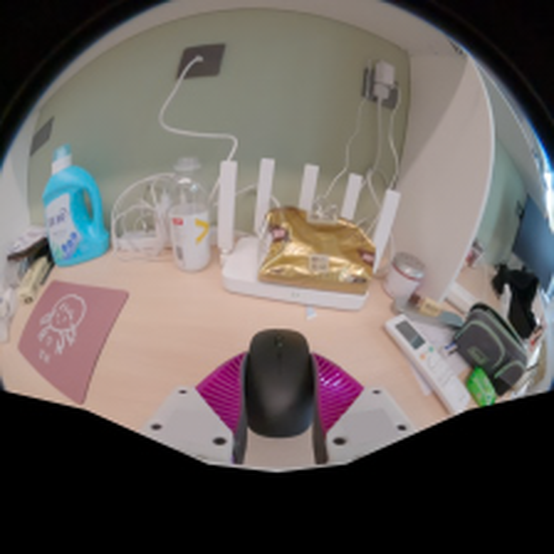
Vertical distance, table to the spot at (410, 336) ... 2 centimetres
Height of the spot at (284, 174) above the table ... 15 centimetres
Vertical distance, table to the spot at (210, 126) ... 24 centimetres
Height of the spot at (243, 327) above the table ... 0 centimetres
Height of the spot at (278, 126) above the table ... 25 centimetres
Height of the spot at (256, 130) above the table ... 23 centimetres
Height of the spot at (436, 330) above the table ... 0 centimetres
